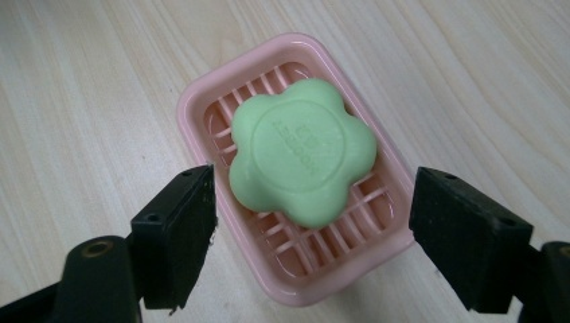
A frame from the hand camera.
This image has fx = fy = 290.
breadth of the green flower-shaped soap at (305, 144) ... 2.4 inches
